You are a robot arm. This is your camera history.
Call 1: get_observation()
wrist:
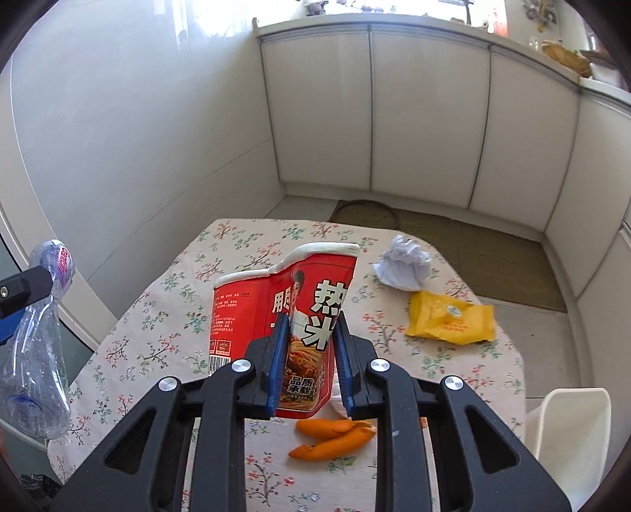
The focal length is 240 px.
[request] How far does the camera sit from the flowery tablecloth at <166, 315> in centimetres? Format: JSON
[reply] {"value_cm": 32.1}
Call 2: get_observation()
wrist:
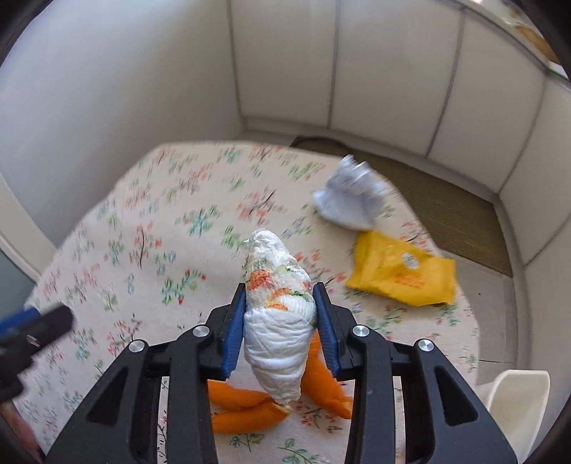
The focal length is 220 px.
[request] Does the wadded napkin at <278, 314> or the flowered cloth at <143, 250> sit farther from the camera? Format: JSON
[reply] {"value": "flowered cloth"}
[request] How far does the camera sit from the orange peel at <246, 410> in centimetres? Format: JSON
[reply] {"value_cm": 12.2}
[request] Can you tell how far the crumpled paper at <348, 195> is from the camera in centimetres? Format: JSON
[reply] {"value_cm": 22.1}
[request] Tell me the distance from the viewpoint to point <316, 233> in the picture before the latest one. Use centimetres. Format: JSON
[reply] {"value_cm": 41.7}
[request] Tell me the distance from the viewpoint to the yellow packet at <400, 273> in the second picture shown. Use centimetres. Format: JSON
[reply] {"value_cm": 19.3}
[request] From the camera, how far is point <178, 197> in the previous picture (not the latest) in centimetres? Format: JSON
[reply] {"value_cm": 55.8}
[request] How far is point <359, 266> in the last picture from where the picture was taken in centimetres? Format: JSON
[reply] {"value_cm": 20.2}
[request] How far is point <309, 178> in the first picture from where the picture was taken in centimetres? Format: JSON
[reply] {"value_cm": 97.5}
